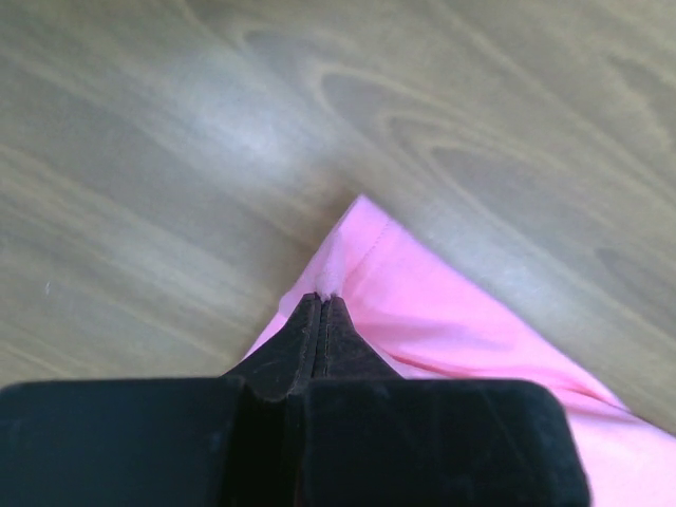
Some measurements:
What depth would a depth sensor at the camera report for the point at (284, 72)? 17.3 centimetres.
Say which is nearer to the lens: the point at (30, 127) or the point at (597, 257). The point at (30, 127).
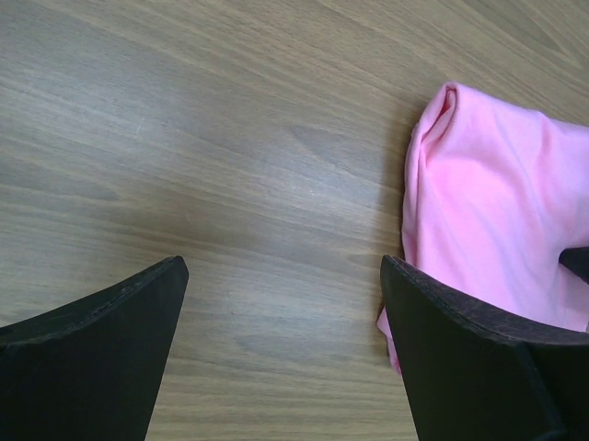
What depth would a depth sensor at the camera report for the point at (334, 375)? 25.5 centimetres.
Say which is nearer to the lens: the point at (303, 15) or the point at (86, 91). The point at (86, 91).
